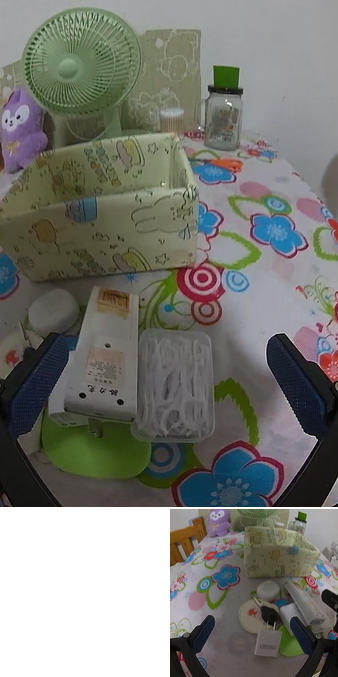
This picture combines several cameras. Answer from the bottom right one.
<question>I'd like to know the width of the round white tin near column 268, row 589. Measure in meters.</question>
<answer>0.055 m</answer>
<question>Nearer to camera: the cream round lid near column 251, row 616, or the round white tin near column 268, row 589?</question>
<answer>The cream round lid</answer>
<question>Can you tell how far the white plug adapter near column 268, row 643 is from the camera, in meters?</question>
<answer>0.125 m</answer>
